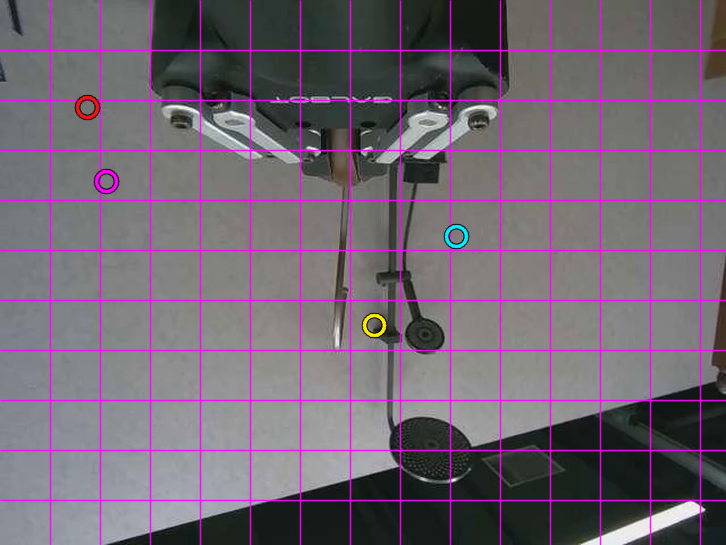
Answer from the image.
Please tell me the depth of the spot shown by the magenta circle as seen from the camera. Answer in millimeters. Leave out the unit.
965
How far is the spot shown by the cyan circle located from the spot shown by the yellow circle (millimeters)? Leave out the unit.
411
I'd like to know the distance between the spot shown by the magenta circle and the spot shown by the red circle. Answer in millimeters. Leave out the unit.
170
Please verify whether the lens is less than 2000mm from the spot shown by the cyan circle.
yes
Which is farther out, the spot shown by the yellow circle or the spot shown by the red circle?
spot shown by the yellow circle
